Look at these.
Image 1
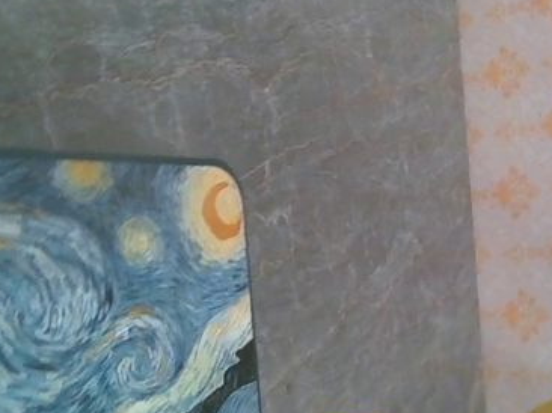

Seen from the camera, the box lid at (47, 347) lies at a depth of 15.3cm.
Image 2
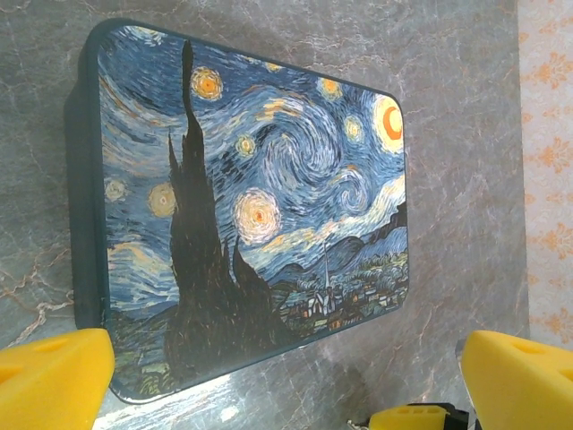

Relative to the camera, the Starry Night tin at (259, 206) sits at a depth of 14.8cm.
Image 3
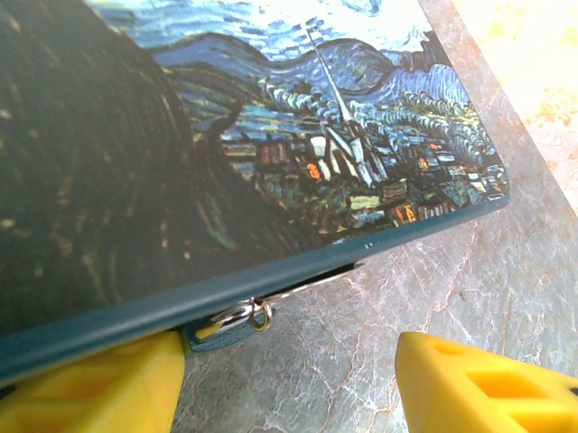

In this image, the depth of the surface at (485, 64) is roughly 47.2cm.
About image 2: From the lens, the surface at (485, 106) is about 47.8cm away.
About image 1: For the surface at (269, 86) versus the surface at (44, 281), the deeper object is the surface at (269, 86).
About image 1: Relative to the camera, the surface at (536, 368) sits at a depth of 64.6cm.
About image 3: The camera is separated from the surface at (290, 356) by 12.7cm.
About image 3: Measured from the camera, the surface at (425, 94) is 10.1cm away.
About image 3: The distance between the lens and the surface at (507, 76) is 51.9cm.
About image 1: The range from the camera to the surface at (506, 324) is 66.7cm.
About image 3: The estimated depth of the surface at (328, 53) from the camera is 8.4cm.
